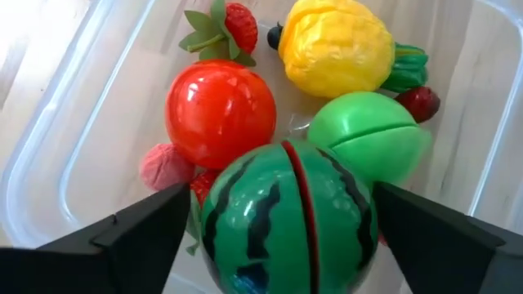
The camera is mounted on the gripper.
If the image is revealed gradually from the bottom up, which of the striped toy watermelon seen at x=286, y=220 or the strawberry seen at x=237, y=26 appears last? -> the strawberry
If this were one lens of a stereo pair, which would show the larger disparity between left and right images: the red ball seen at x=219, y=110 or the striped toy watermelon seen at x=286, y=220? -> the striped toy watermelon
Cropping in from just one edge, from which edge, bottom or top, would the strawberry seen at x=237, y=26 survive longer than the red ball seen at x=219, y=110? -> bottom
